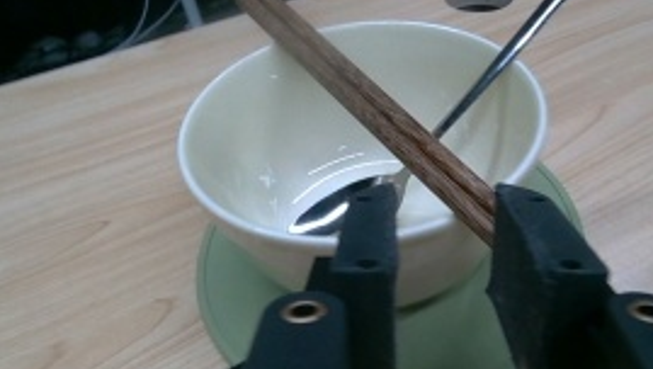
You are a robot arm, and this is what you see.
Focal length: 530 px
Determine the additional camera distance of the spot at pixel (161, 236) over the green saucer near (243, 299). Round it. Tell me briefly. 0.04 m.
How far from the camera would you say the metal spoon near (510, 44) is? Round it. Tell me briefly. It's roughly 0.19 m from the lens.
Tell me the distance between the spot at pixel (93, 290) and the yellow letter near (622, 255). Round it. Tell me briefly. The camera can't see the yellow letter from here.
